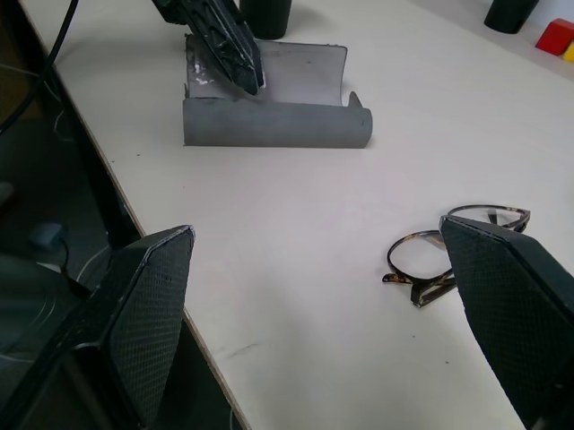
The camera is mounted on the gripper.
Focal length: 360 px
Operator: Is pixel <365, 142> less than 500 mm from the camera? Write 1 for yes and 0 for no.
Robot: 1
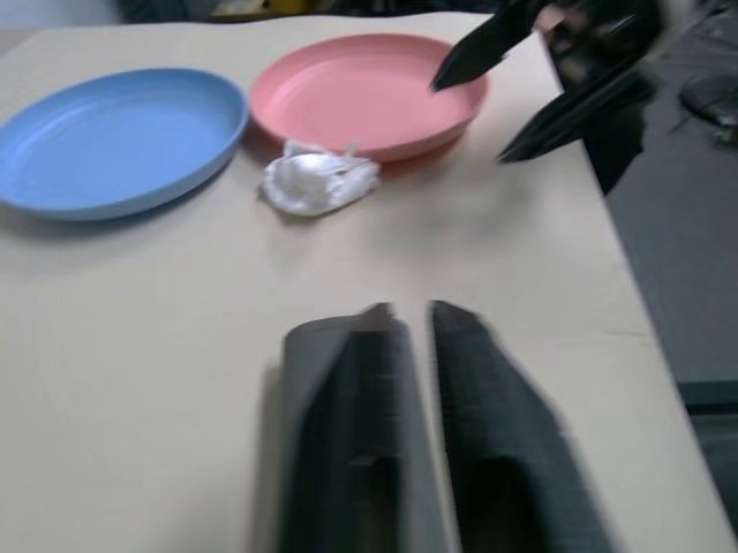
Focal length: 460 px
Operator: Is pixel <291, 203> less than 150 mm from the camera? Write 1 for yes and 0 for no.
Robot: 0
